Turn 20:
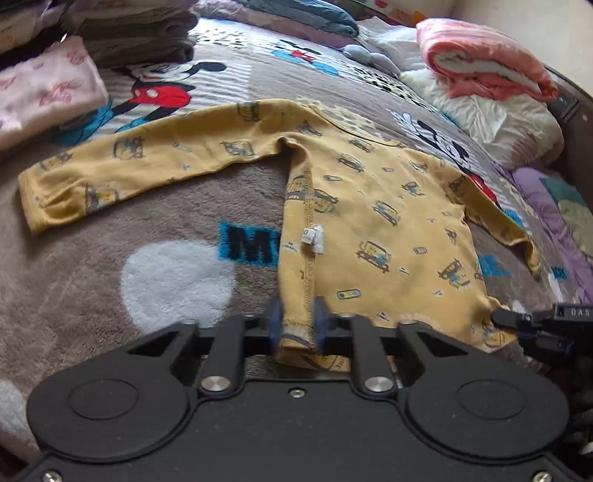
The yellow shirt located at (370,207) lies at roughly 26 centimeters from the camera.
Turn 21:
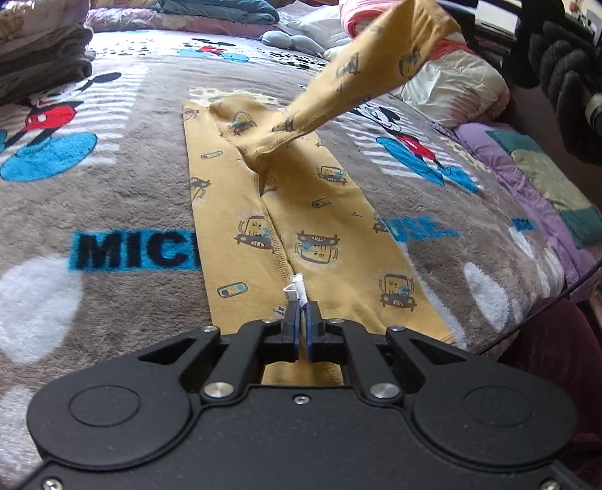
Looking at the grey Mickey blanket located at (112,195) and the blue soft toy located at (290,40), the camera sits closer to the grey Mickey blanket.
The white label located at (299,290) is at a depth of 16 centimeters.
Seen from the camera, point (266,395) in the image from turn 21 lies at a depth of 6 centimeters.
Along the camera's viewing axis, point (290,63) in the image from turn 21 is 66 centimeters out.
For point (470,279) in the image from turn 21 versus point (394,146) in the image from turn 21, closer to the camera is point (470,279) in the image from turn 21.
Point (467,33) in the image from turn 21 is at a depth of 17 centimeters.
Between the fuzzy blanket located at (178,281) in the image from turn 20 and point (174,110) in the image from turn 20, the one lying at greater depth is point (174,110) in the image from turn 20.
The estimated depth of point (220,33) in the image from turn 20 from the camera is 65 centimeters.
